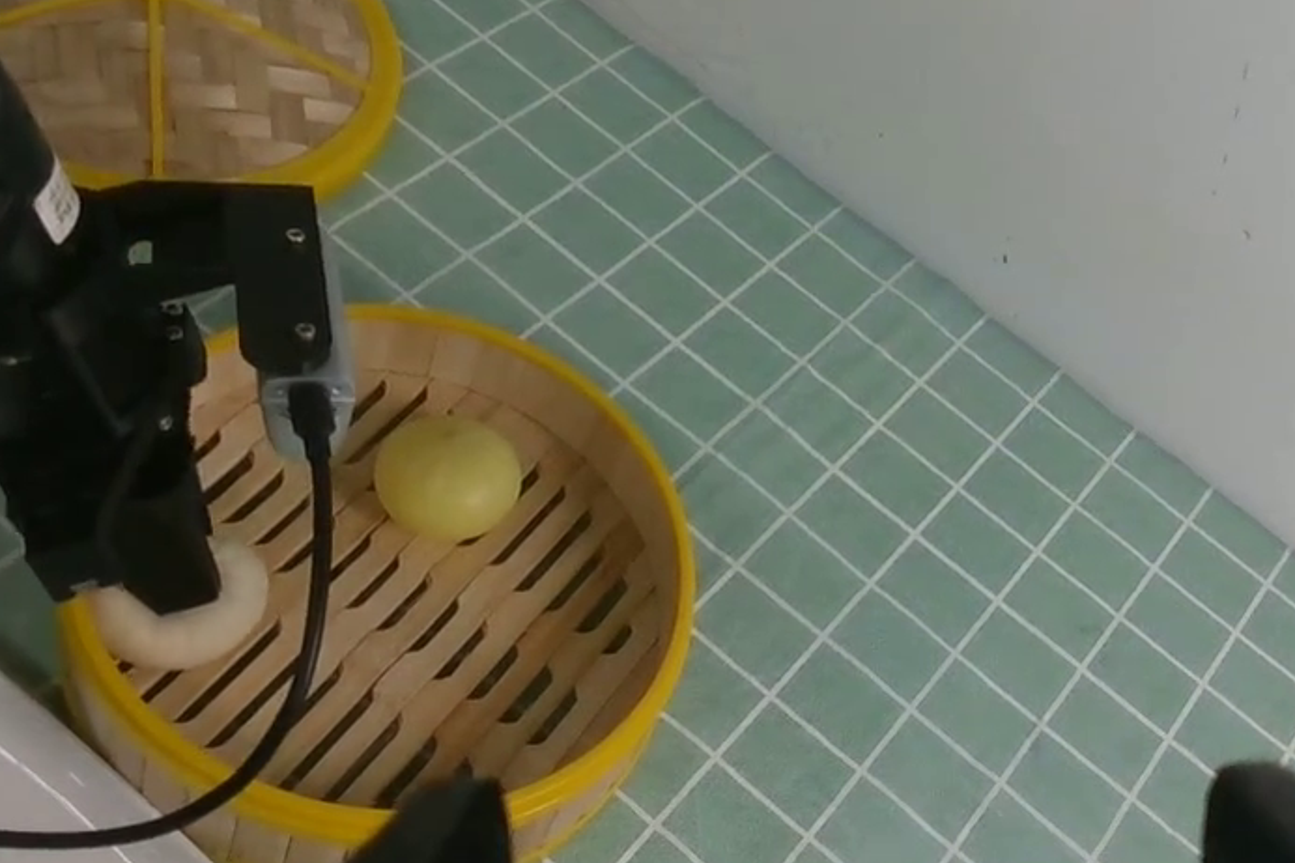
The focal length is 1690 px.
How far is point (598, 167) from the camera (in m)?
0.874
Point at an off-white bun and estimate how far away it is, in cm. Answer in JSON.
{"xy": [157, 639], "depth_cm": 56.9}
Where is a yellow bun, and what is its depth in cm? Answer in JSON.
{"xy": [447, 462], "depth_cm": 64.2}
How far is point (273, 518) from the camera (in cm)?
64.7
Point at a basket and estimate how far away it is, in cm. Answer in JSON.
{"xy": [505, 636], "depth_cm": 64.9}
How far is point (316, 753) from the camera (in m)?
0.595
